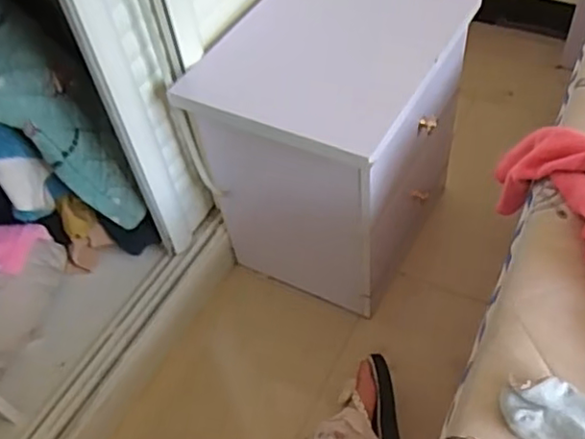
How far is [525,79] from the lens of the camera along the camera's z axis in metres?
1.55

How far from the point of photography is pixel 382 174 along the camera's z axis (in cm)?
90.3

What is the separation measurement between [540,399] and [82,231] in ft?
2.78

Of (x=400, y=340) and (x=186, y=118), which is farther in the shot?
(x=400, y=340)

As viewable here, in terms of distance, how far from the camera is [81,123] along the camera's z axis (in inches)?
41.45

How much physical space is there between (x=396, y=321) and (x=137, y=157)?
0.55 meters

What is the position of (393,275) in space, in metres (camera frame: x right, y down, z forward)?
(0.193, 0.107, 1.166)

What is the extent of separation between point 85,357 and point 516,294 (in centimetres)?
72.0

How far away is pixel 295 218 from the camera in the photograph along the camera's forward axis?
1.11 metres

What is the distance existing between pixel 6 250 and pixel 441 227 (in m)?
0.83

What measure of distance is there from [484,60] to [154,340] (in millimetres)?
1103

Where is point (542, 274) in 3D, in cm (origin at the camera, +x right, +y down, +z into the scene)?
(29.1, 6.4, 70.3)

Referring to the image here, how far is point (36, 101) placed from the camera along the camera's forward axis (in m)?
0.96

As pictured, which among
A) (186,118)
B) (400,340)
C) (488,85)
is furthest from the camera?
(488,85)

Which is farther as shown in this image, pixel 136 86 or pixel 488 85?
pixel 488 85

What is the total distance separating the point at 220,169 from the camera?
3.580 feet

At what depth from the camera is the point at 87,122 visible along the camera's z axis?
41.96 inches

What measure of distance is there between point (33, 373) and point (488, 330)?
0.74 meters

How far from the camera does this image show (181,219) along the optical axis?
1146 mm

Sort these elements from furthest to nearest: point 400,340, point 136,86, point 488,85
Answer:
point 488,85 → point 400,340 → point 136,86

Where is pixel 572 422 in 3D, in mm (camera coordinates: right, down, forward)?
(262, 190, 558)

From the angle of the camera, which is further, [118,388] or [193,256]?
[193,256]

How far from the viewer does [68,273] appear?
1136 millimetres
